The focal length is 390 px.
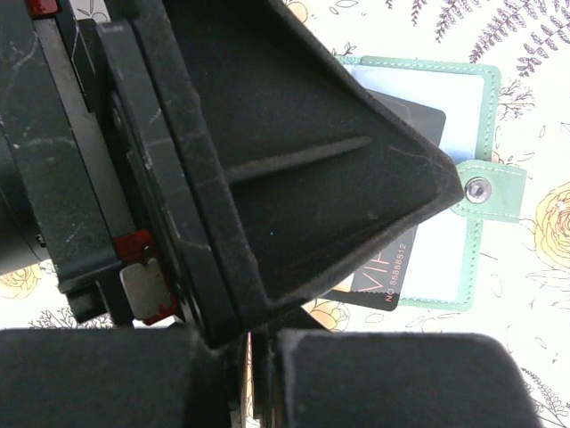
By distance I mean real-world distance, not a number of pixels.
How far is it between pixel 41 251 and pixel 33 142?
0.030 m

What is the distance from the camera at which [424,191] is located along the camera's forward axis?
0.103m

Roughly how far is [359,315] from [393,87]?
0.100m

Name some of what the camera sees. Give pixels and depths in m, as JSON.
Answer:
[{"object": "dark card marked VIP", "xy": [405, 259], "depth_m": 0.173}, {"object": "grey-green card holder", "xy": [485, 98], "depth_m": 0.171}]

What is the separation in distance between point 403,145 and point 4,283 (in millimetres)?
177

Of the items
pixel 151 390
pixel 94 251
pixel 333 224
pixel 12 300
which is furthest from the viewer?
pixel 12 300

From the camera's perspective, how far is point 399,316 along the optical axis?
0.174 meters

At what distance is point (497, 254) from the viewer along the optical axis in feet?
0.576

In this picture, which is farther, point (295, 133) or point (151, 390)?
point (295, 133)

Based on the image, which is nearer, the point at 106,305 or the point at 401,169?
the point at 106,305

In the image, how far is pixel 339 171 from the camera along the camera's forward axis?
8.8cm

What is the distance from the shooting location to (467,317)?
17.6cm

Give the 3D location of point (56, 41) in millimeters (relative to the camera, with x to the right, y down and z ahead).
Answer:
(-45, -34, 72)

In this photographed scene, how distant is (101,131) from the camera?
0.074 meters

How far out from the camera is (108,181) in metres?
0.074

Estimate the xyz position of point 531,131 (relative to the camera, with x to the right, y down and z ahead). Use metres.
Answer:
(0.106, -0.035, 0.174)

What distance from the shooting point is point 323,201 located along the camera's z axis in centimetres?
8.4

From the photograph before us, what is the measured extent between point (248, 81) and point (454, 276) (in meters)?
0.137
